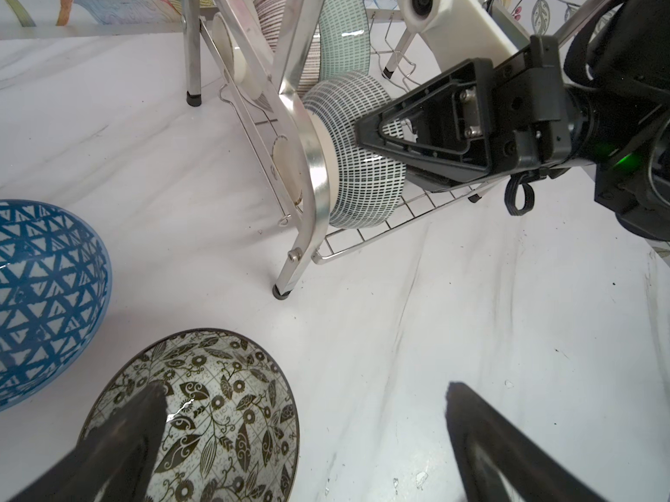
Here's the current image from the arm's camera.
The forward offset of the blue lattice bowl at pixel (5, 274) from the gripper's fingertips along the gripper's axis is 11 cm.
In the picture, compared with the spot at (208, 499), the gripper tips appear higher.
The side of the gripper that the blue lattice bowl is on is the left.
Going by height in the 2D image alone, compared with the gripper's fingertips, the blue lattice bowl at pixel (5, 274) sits higher.
